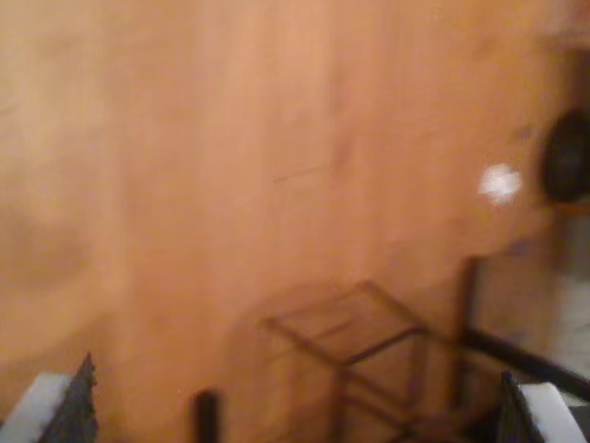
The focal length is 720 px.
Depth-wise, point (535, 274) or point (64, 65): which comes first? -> It looks like point (64, 65) is nearer.
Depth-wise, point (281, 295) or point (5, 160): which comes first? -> It looks like point (5, 160) is nearer.
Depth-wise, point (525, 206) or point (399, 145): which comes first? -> It looks like point (399, 145) is nearer.
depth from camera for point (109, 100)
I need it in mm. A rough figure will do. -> It's 396 millimetres away.
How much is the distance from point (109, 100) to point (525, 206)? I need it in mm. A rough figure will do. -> Looks like 679 millimetres.
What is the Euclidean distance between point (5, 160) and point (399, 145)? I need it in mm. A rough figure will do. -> Roughly 377 millimetres.
